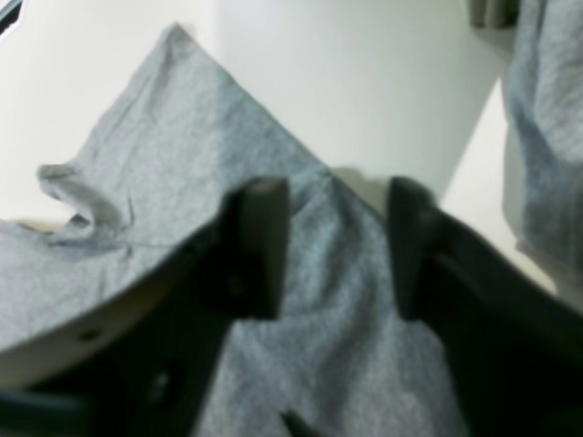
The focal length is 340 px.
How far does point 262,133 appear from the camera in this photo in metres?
0.248

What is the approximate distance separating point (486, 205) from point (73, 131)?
370 millimetres

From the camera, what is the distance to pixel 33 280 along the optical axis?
1.111 feet

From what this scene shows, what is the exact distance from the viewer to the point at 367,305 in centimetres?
19.0

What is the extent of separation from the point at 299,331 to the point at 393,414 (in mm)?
68

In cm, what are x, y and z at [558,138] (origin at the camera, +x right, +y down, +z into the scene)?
(9.8, -3.0, 11.3)

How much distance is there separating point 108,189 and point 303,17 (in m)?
0.215

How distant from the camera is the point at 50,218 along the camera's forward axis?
344 millimetres

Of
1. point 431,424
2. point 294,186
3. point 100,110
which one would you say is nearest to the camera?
point 431,424

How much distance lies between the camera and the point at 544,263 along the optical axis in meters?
0.151

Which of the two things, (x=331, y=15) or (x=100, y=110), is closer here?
(x=331, y=15)

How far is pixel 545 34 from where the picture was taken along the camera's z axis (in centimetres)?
11.1

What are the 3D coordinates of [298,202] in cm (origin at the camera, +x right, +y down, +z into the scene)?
(0.6, -1.0, 22.2)

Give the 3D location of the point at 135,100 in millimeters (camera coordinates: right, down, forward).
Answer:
(-136, -105, 321)

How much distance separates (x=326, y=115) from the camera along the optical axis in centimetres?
22.6

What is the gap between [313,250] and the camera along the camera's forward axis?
21.2 cm

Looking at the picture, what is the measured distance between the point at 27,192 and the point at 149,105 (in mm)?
167

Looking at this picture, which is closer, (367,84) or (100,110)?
(367,84)

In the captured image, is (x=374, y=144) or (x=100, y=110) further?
(x=100, y=110)

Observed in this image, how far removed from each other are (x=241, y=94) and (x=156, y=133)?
8.4 centimetres

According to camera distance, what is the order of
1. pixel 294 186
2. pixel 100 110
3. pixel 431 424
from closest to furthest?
pixel 431 424, pixel 294 186, pixel 100 110

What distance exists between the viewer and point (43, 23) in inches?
16.70

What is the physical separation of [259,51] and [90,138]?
18.4 cm
